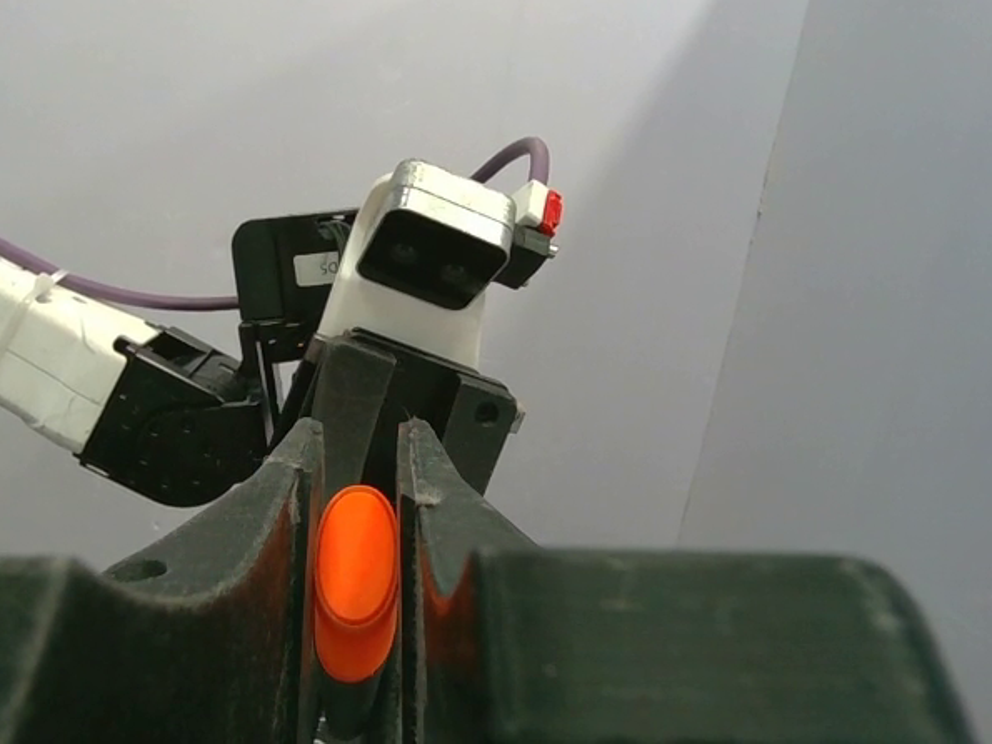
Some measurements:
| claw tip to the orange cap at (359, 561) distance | 3.6 centimeters |
